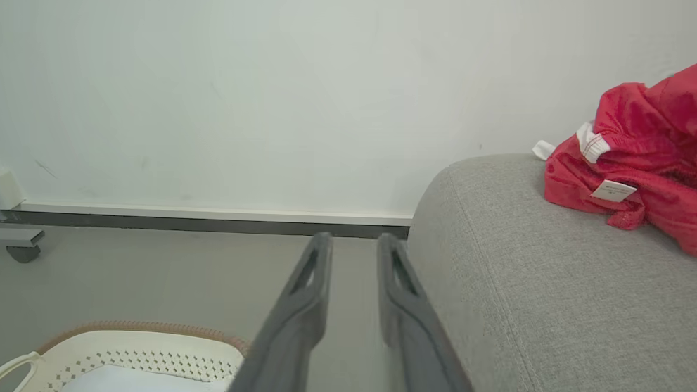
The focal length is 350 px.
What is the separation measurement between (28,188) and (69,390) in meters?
0.684

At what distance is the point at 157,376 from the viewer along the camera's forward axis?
49.3 centimetres

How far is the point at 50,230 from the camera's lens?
2.989ft

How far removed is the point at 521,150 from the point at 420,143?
219 millimetres

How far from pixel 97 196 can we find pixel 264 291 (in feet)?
1.729

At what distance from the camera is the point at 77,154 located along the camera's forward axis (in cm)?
82.4

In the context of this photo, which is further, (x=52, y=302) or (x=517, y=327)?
(x=52, y=302)

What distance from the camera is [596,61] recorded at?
639 mm

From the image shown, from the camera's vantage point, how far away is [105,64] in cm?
71.5

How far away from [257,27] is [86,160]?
0.539 meters

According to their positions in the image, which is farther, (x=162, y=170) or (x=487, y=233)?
(x=162, y=170)

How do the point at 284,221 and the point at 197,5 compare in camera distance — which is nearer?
the point at 197,5

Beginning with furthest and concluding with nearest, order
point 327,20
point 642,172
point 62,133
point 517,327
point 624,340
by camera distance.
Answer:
point 62,133
point 327,20
point 642,172
point 517,327
point 624,340

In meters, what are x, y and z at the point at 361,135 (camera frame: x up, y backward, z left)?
(0.130, -0.752, -0.028)

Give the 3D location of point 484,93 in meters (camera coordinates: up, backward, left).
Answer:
(0.202, -0.689, -0.268)

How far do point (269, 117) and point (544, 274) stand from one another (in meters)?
0.619

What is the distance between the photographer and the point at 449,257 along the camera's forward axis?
36.7cm

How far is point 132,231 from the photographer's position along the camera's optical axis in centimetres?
90.7

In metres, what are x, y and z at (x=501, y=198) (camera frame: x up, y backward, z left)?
(-0.002, -0.386, -0.173)

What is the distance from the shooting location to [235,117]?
75.2 cm

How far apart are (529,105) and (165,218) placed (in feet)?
2.914

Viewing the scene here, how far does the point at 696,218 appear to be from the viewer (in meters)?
0.249

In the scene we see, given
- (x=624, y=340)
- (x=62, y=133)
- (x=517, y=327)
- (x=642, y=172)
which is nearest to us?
(x=624, y=340)
